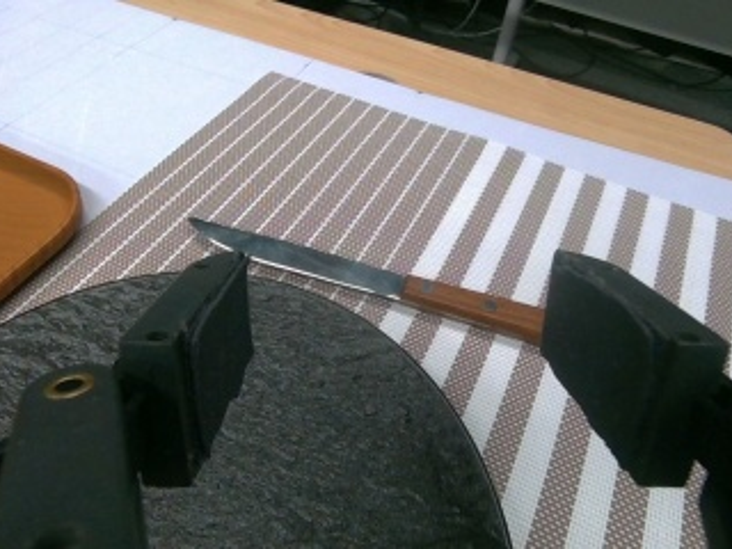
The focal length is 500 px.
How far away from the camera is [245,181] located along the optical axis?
0.858 ft

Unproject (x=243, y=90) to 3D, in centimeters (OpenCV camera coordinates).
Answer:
(-7.8, -11.7, 31.4)

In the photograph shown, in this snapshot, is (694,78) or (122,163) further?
(694,78)

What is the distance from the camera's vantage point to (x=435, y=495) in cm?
15.3

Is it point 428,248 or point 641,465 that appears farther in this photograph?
point 428,248

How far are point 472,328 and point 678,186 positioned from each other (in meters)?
0.15

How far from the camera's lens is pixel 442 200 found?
0.26 metres

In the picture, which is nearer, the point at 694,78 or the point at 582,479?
the point at 582,479

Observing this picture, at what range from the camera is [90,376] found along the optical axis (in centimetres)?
6.8

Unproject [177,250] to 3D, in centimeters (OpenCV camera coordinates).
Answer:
(-8.8, -1.1, 23.1)

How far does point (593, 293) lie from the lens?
0.09 m

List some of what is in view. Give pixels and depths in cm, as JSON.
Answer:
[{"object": "striped mat", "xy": [470, 184], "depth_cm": 26.5}, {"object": "knife", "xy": [367, 275], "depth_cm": 22.3}]

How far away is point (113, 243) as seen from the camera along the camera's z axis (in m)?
0.23

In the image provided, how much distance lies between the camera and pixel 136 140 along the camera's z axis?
0.28m

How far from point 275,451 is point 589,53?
1.71 meters

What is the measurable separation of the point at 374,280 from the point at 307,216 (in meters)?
0.05

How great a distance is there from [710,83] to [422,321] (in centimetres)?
169.5

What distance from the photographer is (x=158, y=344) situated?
69 mm
